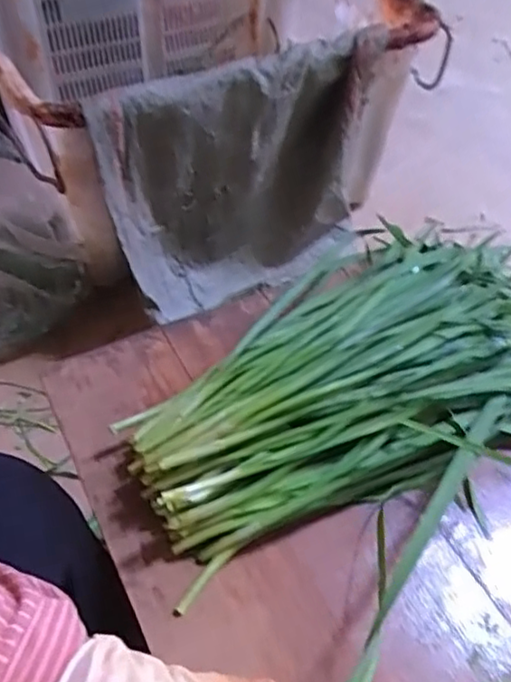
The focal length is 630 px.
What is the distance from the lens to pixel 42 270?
100.9cm

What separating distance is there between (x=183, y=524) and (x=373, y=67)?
781 mm

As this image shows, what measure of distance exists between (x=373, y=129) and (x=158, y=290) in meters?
0.466

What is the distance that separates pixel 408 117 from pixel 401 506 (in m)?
1.185

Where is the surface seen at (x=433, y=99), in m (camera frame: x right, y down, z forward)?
(0.414, -0.561, 1.493)

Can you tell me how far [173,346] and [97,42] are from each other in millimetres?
857

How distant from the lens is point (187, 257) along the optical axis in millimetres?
1105

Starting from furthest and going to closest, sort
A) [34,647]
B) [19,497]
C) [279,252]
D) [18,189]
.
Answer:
[279,252] → [18,189] → [19,497] → [34,647]

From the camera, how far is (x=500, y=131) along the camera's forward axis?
1.494 meters

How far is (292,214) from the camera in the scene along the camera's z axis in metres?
1.095

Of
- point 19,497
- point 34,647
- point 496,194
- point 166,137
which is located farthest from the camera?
point 496,194

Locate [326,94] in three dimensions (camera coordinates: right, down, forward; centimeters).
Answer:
(10.7, -37.0, 96.6)

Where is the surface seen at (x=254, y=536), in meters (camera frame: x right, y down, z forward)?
(-0.001, 0.141, 0.448)

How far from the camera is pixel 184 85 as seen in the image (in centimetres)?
83.2

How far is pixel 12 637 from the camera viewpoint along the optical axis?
0.281 m

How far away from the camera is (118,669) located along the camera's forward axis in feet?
0.943

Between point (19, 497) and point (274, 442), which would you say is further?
point (274, 442)

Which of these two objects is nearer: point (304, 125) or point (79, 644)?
point (79, 644)

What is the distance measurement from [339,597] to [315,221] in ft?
2.601

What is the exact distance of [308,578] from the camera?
454 mm

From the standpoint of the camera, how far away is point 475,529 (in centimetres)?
48.5

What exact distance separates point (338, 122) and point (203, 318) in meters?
0.529

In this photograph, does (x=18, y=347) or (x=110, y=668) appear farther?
(x=18, y=347)
